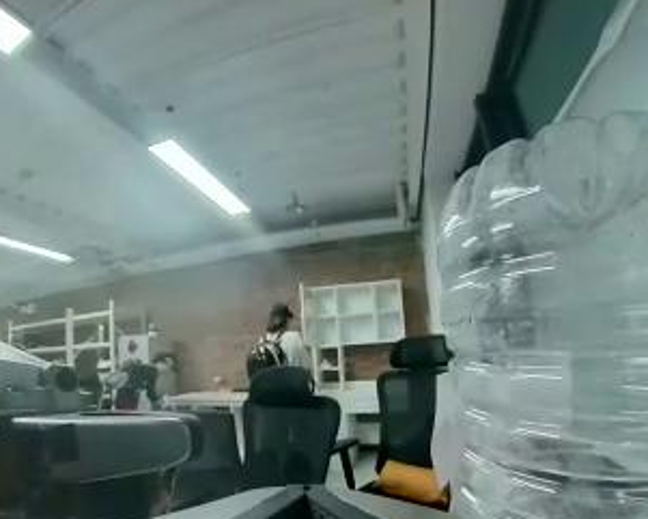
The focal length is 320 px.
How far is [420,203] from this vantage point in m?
3.545

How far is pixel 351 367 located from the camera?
11.619ft

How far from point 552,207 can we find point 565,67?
1.492 m

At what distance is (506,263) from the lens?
0.593 ft

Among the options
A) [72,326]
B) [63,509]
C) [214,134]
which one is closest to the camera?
[63,509]

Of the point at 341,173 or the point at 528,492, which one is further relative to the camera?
the point at 341,173

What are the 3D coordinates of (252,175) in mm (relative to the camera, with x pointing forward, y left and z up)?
(3124, 674, 817)

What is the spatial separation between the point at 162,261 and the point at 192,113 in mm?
2597

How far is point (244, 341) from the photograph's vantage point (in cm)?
383.6

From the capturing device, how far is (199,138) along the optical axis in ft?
8.215

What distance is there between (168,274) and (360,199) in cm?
274.9

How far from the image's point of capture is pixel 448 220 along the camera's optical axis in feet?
0.843

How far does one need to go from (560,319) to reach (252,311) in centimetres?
395.1

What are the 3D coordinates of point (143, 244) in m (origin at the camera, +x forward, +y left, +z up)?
(4.270, 2.521, 0.281)

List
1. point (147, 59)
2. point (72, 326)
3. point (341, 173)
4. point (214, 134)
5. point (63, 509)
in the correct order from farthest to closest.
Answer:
point (72, 326) > point (341, 173) > point (214, 134) > point (147, 59) > point (63, 509)

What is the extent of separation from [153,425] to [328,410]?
1197 mm

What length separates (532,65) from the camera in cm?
138.3

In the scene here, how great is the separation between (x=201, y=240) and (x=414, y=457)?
3.831 m

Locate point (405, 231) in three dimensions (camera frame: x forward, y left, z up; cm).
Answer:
(387.2, -97.0, 34.7)

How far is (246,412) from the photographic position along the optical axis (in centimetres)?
137.9

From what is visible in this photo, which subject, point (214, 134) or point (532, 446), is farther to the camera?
point (214, 134)

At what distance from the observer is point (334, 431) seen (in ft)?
3.870
